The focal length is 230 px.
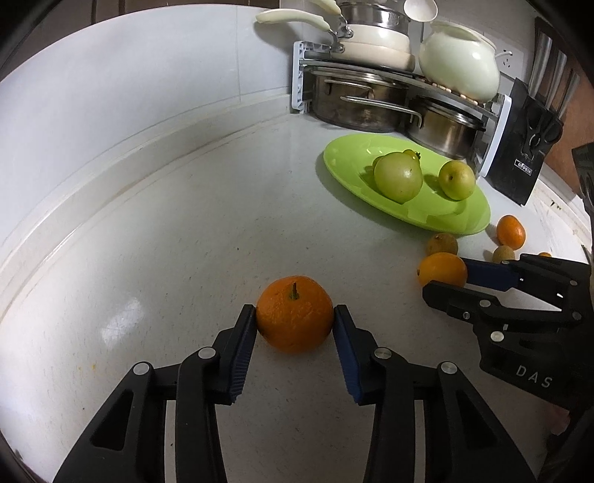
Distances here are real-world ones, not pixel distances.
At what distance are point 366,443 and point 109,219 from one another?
1.012 ft

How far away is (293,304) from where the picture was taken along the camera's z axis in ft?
0.335

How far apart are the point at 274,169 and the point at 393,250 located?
0.162 meters

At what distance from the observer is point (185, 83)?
0.766 ft

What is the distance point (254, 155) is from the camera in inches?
11.12

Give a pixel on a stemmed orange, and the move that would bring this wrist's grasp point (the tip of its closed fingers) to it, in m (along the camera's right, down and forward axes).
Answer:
[294,313], offset (0.000, -0.007, -0.030)

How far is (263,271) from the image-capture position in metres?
0.161

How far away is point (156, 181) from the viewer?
0.804ft

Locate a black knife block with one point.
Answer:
[526,159]

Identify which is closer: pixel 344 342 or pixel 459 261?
pixel 344 342

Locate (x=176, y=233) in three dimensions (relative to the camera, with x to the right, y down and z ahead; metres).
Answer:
(-0.105, -0.017, 0.184)

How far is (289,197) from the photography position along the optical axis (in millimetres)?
219

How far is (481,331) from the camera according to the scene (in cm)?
8.0

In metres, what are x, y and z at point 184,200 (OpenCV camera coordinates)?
(-0.115, -0.054, 0.215)

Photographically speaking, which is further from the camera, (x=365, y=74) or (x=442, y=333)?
(x=365, y=74)

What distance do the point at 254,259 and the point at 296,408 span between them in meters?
0.107

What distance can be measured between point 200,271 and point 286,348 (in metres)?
0.090

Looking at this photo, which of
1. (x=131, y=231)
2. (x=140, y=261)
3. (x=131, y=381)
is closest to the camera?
(x=131, y=381)

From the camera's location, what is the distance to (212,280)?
154 millimetres
